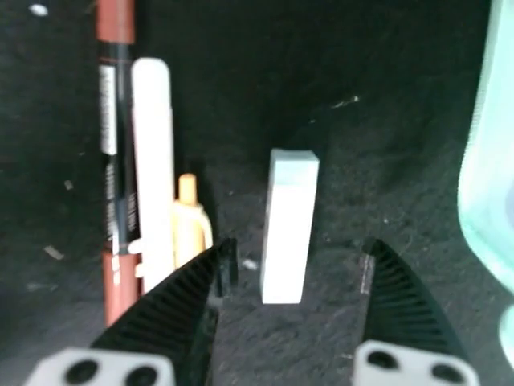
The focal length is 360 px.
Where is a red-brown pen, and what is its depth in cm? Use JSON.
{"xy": [112, 121], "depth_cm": 13.0}
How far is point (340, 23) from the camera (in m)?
0.133
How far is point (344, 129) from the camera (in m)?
0.147
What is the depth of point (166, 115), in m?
0.131
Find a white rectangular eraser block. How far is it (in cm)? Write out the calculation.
Position in the image: (287, 225)
Edges: (282, 303), (295, 150)
Size in the image = √((295 − 282)² + (303 − 150)²) = 154 px
Real size ≈ 6.7 cm
Distance from the camera = focal length × real size / size in the image = 360 × 6.7 / 154 = 15.7 cm
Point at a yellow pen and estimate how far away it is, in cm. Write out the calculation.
Position in the image: (187, 217)
Edges: (172, 221), (209, 219)
Size in the image = √((209 − 172)² + (221 − 219)²) = 37 px
Real size ≈ 1.4 cm
Distance from the camera = focal length × real size / size in the image = 360 × 1.4 / 37 = 13.6 cm
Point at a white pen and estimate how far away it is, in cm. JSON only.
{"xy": [151, 152], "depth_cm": 13.4}
